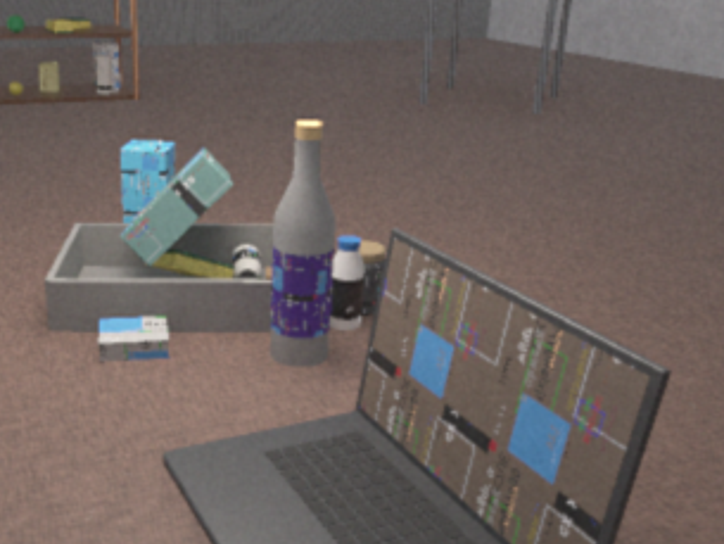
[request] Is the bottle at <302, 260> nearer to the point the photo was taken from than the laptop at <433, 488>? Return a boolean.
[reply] false
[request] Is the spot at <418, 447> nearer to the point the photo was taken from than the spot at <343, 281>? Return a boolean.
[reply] true
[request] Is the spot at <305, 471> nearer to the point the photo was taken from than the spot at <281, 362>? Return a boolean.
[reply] true
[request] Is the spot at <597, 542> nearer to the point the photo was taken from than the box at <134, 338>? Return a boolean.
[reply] true
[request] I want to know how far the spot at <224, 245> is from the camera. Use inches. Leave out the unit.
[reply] 54.0
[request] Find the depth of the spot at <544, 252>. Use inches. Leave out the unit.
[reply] 61.6
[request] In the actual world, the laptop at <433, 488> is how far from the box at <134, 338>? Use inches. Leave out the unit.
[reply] 17.2
